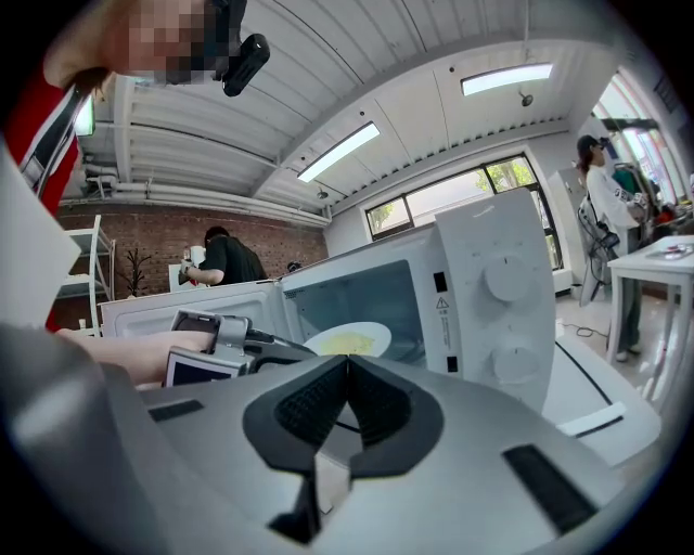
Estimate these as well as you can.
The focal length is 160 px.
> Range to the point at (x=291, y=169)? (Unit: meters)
2.169
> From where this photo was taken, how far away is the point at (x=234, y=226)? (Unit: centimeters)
228.2
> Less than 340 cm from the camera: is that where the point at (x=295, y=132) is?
yes
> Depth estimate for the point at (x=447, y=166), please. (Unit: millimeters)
2325
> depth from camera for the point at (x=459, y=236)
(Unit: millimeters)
124
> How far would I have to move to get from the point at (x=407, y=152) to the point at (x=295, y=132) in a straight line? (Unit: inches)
70.5
